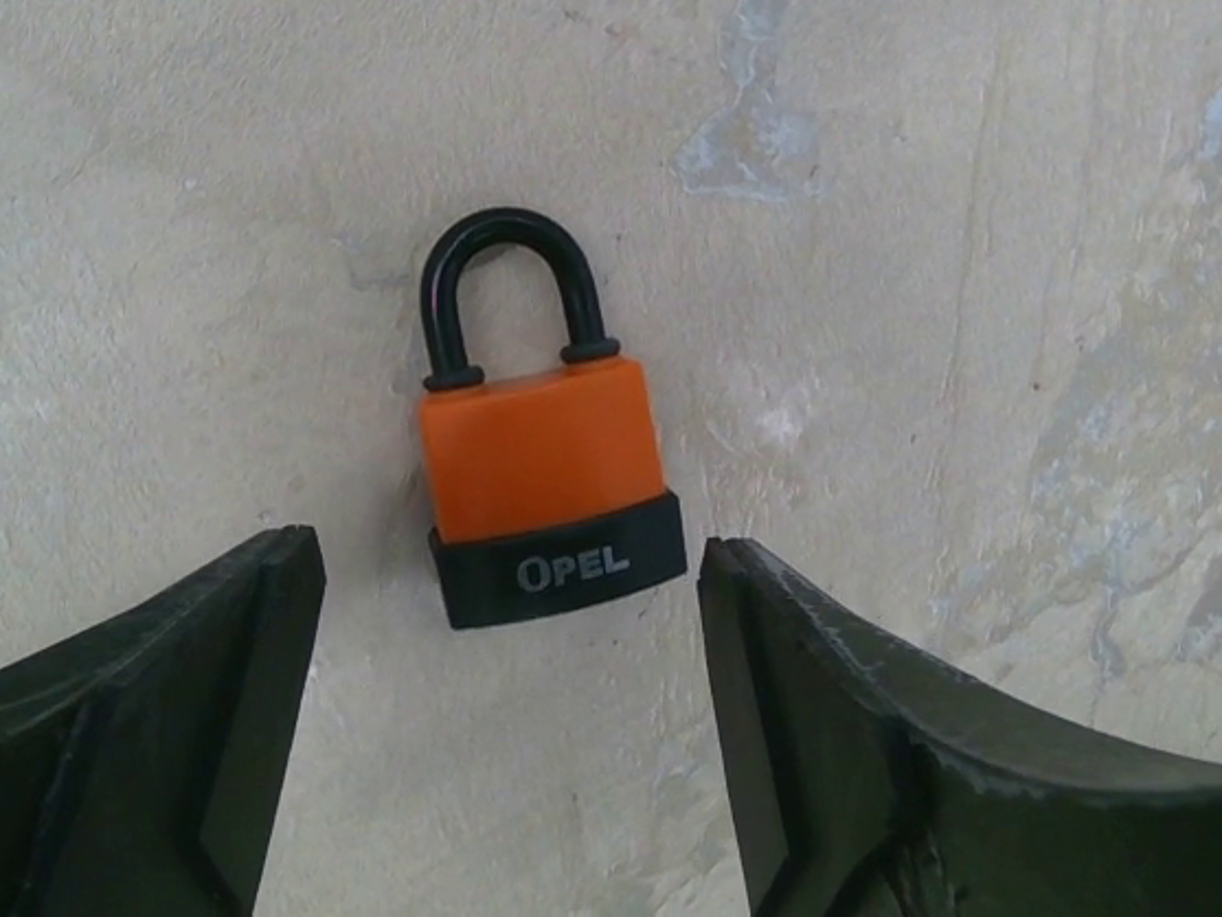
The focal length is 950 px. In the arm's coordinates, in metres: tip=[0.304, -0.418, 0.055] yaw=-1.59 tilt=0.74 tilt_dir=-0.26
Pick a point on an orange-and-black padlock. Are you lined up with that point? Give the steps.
Orange-and-black padlock: at (553, 538)
Spot straight below the gripper: (489, 524)
Offset right in the image: about 0.010 m
Offset up in the image: about -0.002 m
Image right, in the arm's axes = (cos(yaw), sin(yaw)) = (cos(-1.59), sin(-1.59)) = (-0.019, -1.000)
Image up, in the arm's axes = (-sin(yaw), cos(yaw)) = (1.000, -0.019)
Move = offset right * image right + offset up * image up = 0.010 * (-0.019, -1.000) + (-0.002) * (1.000, -0.019) = (-0.002, -0.010) m
Target = tip + move = (0.304, -0.418) + (-0.002, -0.010) = (0.302, -0.428) m
Distance to move = sqrt((-0.002)^2 + (-0.010)^2) = 0.010 m
Lined up (within 0.02 m)? 0.010 < 0.02, so yes
